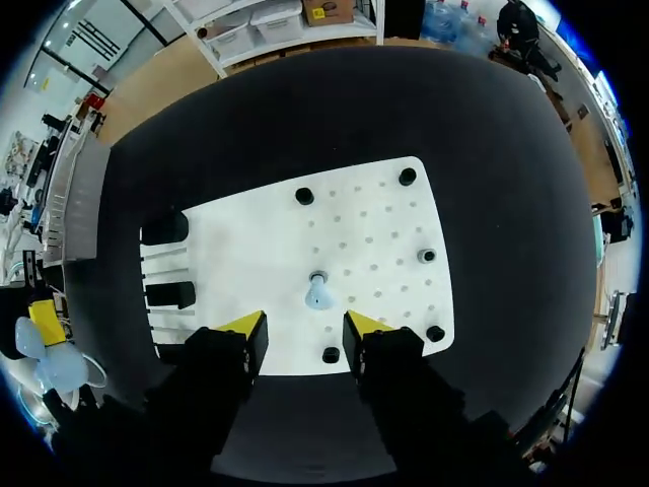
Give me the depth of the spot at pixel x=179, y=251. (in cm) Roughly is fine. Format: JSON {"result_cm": 18}
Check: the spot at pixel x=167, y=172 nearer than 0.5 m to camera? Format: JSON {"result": true}
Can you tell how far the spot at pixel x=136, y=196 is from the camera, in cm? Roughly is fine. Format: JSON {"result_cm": 21}
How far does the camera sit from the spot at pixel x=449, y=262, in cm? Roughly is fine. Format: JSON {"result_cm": 14}
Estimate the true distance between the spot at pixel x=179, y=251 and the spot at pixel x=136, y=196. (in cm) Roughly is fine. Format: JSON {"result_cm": 13}
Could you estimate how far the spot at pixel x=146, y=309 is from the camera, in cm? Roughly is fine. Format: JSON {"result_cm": 19}
